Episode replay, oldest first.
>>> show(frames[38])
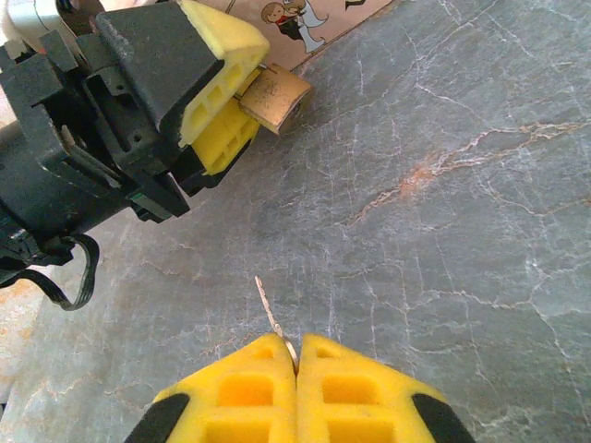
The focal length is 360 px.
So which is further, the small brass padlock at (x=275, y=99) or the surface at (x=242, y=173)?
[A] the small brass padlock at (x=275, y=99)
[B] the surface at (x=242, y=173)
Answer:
B
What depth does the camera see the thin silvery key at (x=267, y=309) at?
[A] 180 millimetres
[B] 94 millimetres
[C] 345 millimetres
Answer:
A
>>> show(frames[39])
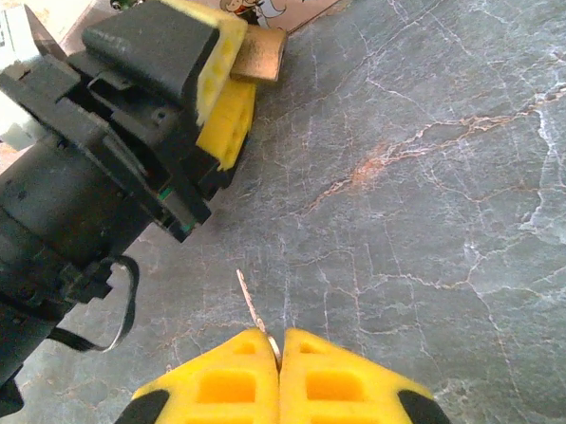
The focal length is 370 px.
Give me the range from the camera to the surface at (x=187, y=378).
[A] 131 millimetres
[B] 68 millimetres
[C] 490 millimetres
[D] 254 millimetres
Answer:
B
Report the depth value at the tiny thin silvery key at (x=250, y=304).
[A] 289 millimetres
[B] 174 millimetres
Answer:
B
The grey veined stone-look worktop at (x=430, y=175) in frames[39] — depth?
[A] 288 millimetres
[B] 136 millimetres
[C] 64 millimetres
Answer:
B
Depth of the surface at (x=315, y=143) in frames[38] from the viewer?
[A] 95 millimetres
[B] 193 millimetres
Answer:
B
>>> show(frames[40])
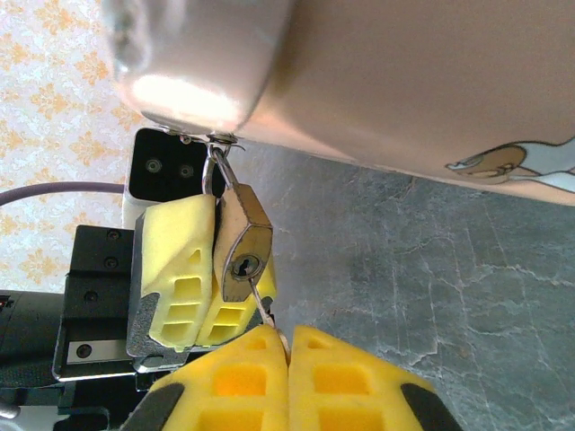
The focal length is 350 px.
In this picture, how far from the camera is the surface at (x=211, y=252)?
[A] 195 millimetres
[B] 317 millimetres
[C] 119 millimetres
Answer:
C
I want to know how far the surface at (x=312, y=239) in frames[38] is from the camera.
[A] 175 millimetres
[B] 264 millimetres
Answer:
A
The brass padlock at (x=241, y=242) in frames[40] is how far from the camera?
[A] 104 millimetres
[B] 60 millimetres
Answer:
A
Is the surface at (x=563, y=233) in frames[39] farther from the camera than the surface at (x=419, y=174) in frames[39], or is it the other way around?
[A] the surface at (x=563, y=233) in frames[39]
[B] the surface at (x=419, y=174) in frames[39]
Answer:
B
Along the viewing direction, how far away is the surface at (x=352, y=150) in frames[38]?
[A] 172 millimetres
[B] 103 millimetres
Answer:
A
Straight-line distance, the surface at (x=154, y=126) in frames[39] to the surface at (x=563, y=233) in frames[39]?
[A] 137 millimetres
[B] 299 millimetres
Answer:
A
